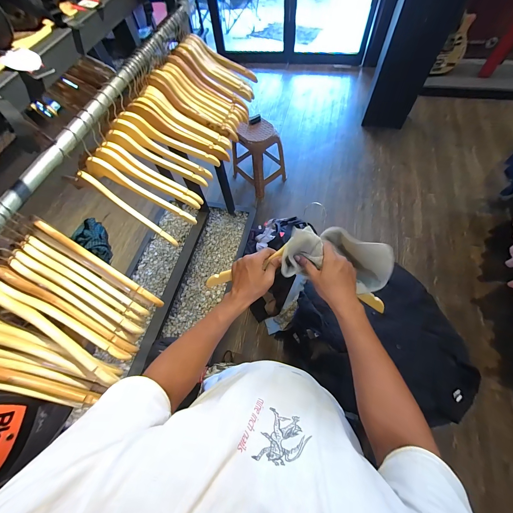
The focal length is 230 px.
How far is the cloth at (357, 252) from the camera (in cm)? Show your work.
Opposite edges: (284, 245), (393, 270)
Physical size ≈ 23.5 cm
Size in the image = √((393 - 284)² + (270 - 245)²) = 112 px
Depth = focal length × physical size / size in the image = 230 × 23.5 / 112 = 48.3 cm
